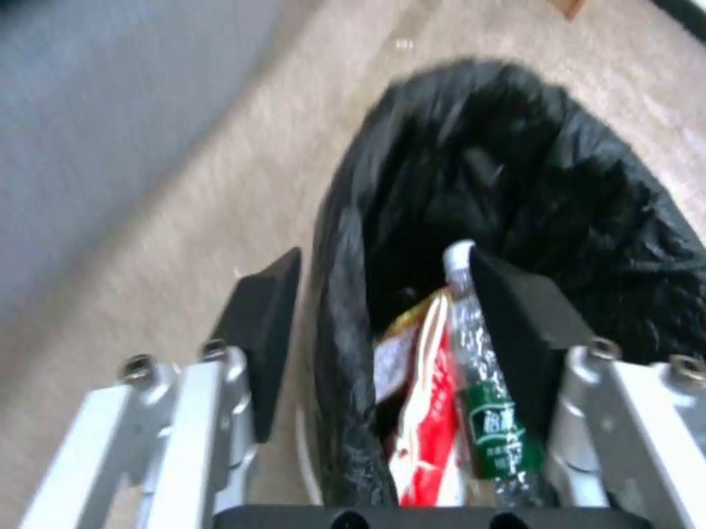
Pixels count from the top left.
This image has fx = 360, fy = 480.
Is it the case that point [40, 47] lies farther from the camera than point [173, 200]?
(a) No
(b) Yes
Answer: a
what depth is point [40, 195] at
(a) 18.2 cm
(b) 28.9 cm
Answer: b
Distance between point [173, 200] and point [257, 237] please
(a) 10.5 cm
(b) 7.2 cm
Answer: a
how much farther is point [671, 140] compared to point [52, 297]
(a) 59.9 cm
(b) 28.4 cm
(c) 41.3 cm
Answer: c
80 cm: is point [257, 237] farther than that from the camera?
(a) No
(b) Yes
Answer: a
